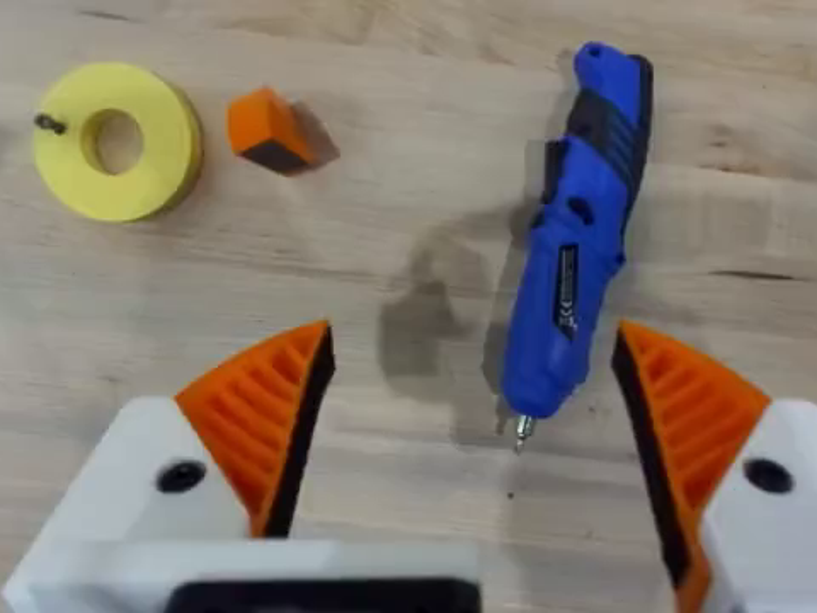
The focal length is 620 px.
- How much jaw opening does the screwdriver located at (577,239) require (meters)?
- 0.05m
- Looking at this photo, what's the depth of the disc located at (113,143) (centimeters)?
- 36cm
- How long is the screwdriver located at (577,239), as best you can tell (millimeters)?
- 200mm
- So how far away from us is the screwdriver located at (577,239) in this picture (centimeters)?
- 33cm
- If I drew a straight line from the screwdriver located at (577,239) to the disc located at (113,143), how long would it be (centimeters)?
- 27cm
